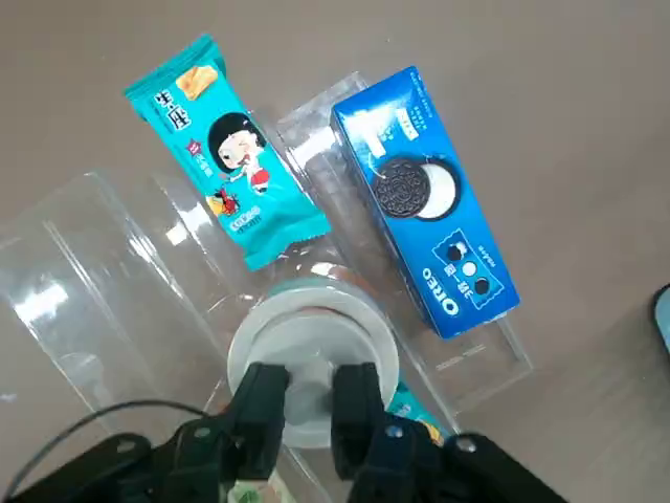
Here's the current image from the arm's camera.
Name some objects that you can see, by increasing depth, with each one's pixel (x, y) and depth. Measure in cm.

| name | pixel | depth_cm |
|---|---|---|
| teal snack packet | [190, 102] | 21.5 |
| teal snack packet | [403, 403] | 23.8 |
| blue Oreo box | [408, 169] | 26.3 |
| clear plastic tray | [133, 290] | 34.9 |

